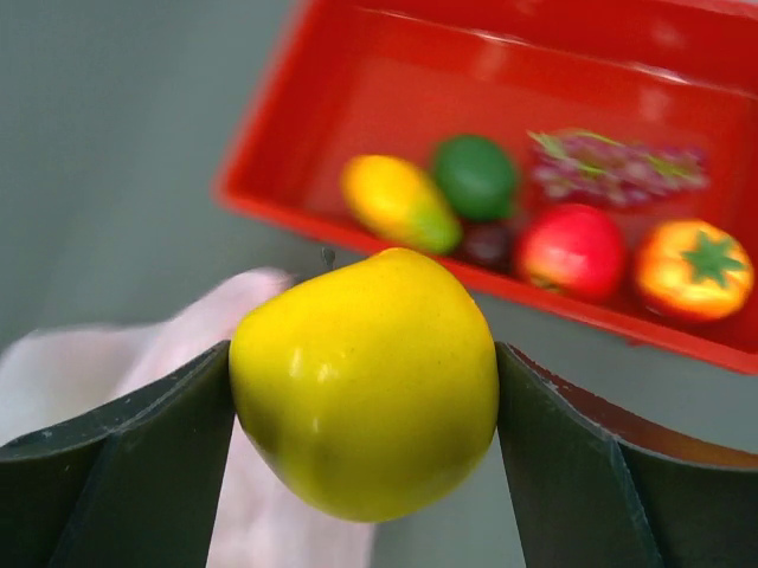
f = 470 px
Query: Rejecting the object shown lower in the frame, which of the green round fruit at x=475, y=174 or the yellow fruit at x=366, y=355 would be chosen?
Result: the green round fruit
Query: Sorting the image centre and the pale plastic bag at x=108, y=366 by x descending, which comes first, the object or the centre?
Result: the centre
